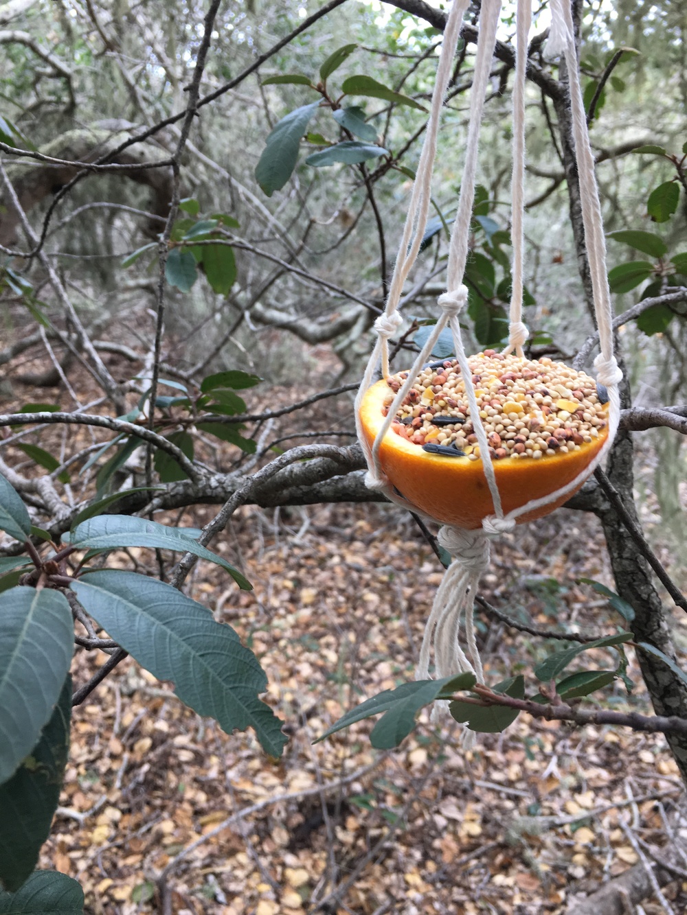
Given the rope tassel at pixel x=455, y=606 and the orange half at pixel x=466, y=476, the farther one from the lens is the rope tassel.
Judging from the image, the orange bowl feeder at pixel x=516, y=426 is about 80 mm long.
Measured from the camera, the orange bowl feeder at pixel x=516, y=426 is 243 mm away.
